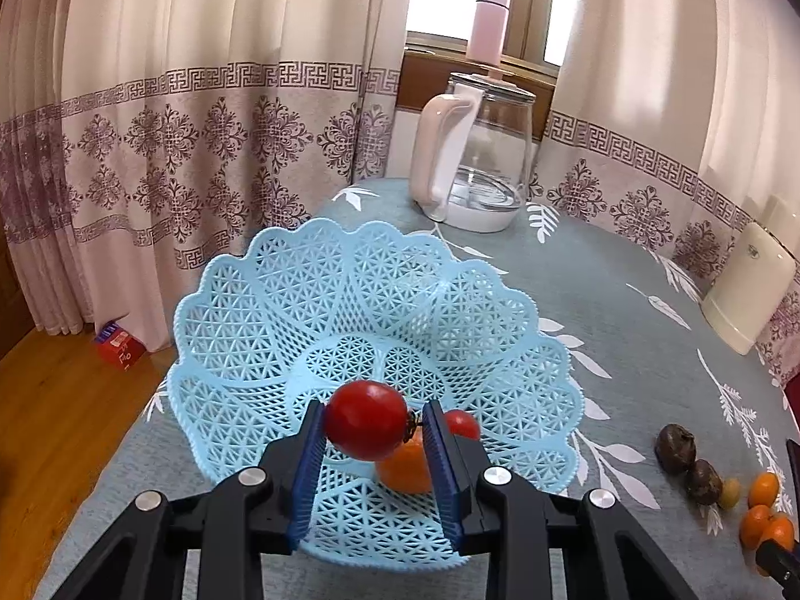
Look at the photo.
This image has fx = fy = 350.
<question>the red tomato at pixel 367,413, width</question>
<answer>0.028 m</answer>
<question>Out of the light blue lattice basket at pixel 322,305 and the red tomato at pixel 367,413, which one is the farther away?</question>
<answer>That would be the light blue lattice basket.</answer>
